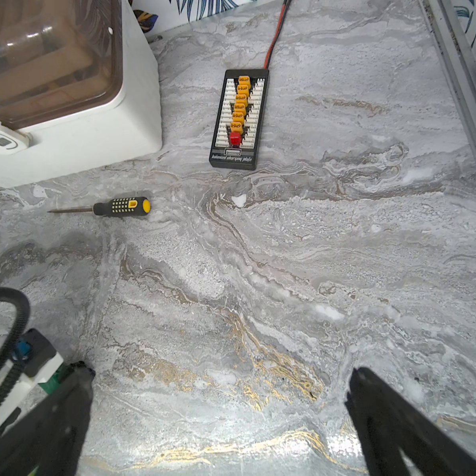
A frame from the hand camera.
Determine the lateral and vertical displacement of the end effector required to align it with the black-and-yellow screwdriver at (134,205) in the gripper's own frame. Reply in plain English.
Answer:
It's 13.4 centimetres left and 5.2 centimetres down.
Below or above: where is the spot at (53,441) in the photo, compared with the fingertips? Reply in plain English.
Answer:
In the photo, the spot at (53,441) is below the fingertips.
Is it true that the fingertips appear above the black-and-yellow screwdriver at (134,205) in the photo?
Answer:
No.
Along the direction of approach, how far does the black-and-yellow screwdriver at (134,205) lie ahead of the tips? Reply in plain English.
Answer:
The black-and-yellow screwdriver at (134,205): 29.8 centimetres.
